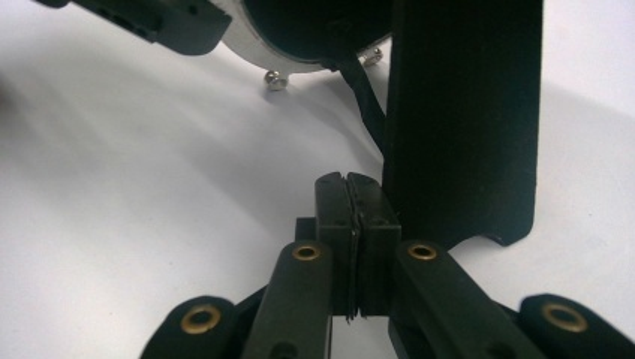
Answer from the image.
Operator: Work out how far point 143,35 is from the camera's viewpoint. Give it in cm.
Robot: About 9.9 centimeters.
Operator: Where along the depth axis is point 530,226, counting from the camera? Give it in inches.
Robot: Depth: 4.9 inches.
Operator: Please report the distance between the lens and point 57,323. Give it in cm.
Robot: Around 10.1 centimeters.
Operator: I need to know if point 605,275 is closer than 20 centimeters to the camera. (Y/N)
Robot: Y
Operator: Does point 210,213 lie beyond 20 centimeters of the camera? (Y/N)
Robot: N
